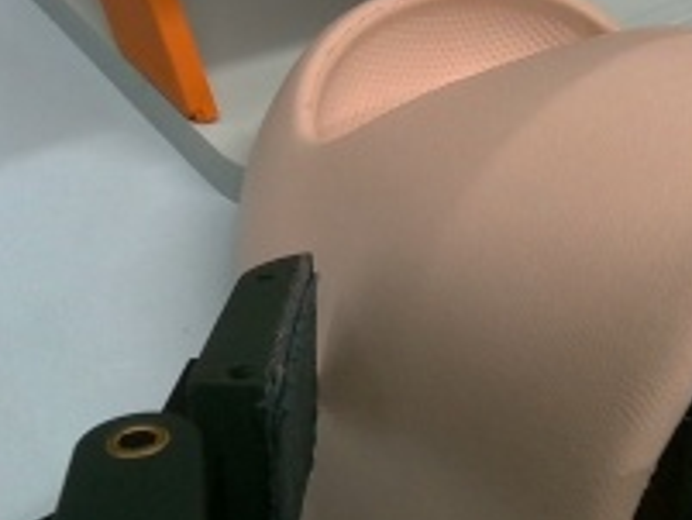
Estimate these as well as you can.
Question: Tell me if the spot at [373, 335] is beyond 5 inches from the camera.
Answer: No.

Question: camera to the spot at [504, 39] distance pls
Round it.
Answer: 7 inches.

Question: What's the depth to the spot at [414, 1]? Round it.
Answer: 7 inches.

Question: Which is nearer to us in this shot, the spot at [56, 211] or the spot at [160, 459]?
Answer: The spot at [160, 459].

Question: Camera distance of the spot at [366, 428]? Round it.
Answer: 3 inches.

Question: Estimate the camera's range to the spot at [301, 215]. Round it.
Answer: 5 inches.

Question: what's the real distance the spot at [301, 215] to the spot at [414, 1]
Round it.
Answer: 3 inches.

